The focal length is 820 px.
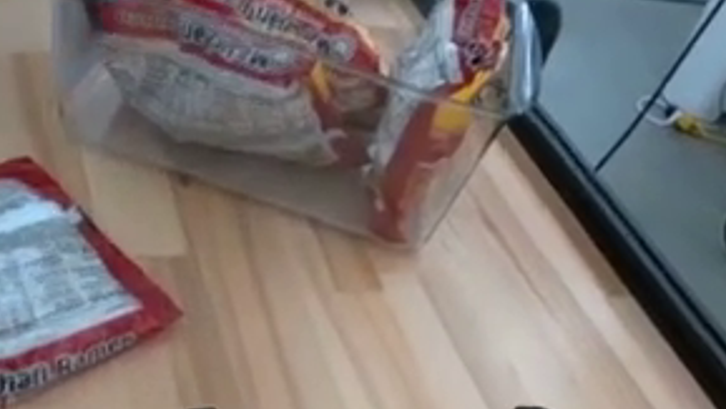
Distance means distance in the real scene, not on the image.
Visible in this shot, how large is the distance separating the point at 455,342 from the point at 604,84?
240.2 centimetres

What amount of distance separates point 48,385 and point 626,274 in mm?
334

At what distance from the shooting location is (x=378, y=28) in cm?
65.3

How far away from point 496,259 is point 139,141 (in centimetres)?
20.8

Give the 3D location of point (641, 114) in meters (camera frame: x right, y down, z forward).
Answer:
(0.824, -0.261, 2.547)

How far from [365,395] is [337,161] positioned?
12.1 centimetres

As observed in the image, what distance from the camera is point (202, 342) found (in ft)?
1.163

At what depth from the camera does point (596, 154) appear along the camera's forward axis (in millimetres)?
2295

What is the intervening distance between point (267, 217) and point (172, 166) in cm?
5.8

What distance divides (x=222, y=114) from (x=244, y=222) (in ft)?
0.189

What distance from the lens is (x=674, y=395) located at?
427 mm

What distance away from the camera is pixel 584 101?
2527 millimetres

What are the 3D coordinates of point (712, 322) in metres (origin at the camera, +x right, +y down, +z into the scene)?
(0.191, 0.066, 0.459)

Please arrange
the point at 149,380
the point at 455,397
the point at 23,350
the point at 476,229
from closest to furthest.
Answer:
the point at 23,350 → the point at 149,380 → the point at 455,397 → the point at 476,229

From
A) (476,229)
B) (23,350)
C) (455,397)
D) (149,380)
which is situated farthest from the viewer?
(476,229)

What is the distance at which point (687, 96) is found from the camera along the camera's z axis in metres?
2.635

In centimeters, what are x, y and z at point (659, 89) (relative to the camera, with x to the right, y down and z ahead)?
(91.3, -34.9, 266.7)

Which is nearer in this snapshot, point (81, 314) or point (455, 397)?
point (81, 314)

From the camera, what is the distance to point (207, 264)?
1.295 ft

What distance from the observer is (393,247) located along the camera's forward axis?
447 millimetres

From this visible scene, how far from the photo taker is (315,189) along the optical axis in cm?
43.1
